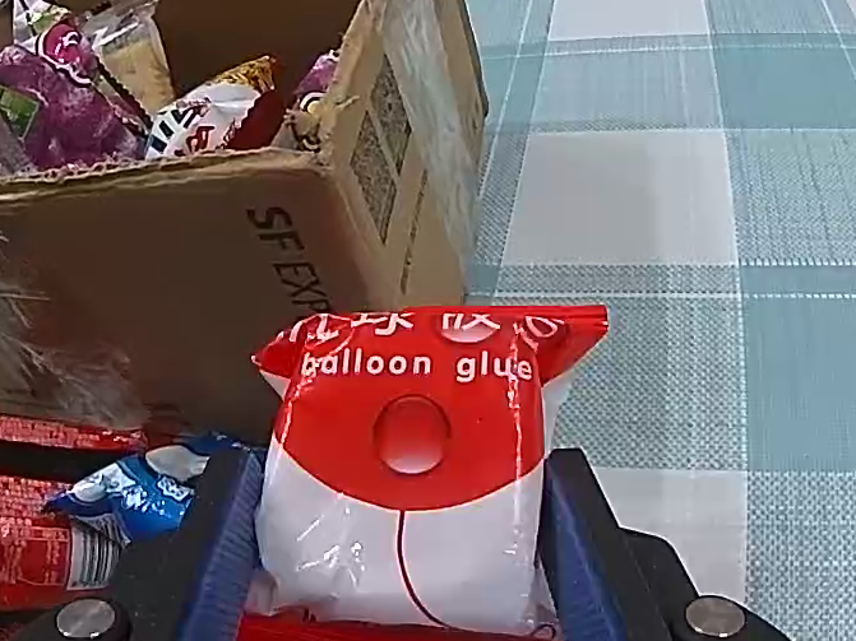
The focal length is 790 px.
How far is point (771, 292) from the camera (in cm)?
22.0
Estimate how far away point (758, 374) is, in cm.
20.1
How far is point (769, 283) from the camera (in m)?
0.222
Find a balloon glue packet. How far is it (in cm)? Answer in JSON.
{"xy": [412, 496], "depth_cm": 11.0}
